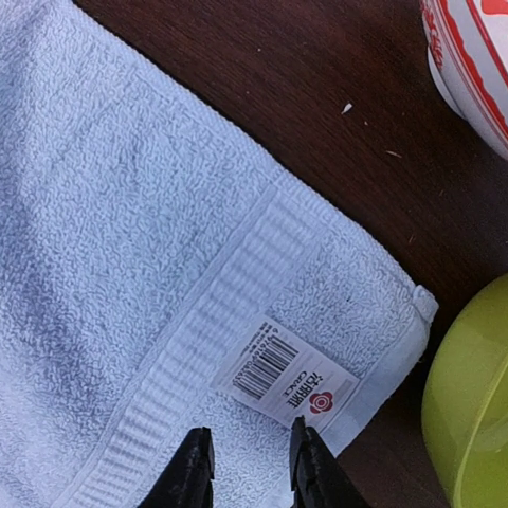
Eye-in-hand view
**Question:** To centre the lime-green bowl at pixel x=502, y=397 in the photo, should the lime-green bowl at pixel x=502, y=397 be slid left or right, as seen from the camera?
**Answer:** left

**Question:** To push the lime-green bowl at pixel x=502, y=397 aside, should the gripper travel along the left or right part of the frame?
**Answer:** right

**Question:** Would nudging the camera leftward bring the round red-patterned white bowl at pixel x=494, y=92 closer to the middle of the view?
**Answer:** no

